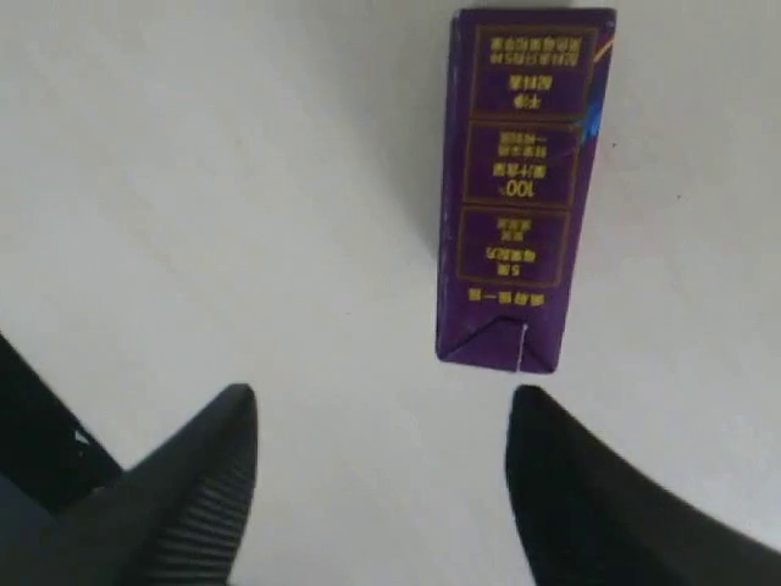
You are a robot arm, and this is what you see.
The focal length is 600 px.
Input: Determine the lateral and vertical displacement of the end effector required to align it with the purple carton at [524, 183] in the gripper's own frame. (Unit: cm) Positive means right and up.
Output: (3.2, 4.1)
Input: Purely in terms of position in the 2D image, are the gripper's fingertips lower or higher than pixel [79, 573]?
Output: higher
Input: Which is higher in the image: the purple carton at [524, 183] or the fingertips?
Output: the purple carton at [524, 183]
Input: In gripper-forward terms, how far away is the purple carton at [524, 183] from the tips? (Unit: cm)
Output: 3.5
